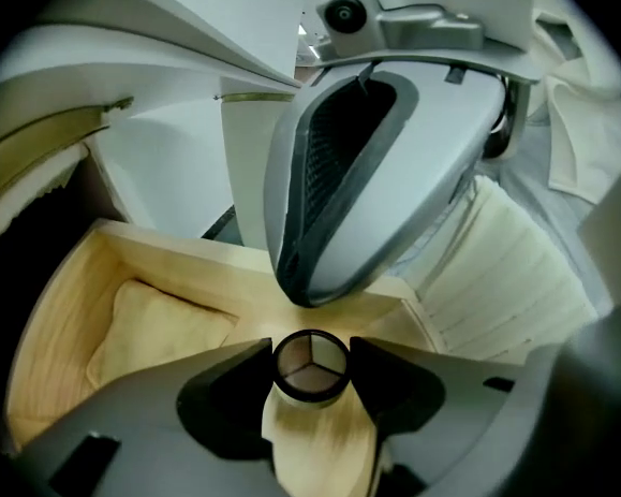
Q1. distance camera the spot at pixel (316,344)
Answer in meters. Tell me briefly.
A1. It's roughly 0.08 m from the lens.

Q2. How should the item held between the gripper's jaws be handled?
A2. It should be held gently by its sides and kept level, so that its top face is not touched or scratched.

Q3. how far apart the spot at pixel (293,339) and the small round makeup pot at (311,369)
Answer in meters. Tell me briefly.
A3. Roughly 0.02 m.

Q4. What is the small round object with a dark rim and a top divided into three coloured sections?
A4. A small round makeup pot

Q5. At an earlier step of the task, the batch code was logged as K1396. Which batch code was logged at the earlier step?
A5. The batch code logged was K1396.

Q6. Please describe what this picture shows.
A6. A robotic gripper holds a small round pot with a three-part top over a pale wooden box containing a soft beige item, while another grey gripper-like device and pale fabric are visible beyond it.

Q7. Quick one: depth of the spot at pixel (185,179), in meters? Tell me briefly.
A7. 0.63 m, roughly.

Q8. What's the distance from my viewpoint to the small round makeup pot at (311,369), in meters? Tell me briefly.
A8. Looks like 0.06 m.

